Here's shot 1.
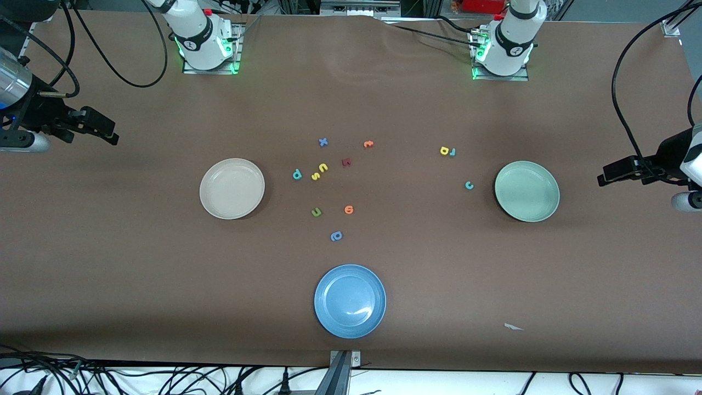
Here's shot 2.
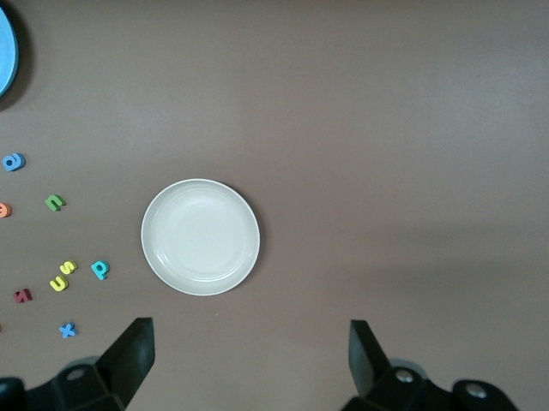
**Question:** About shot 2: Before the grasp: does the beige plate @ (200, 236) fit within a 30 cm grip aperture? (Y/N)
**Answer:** Y

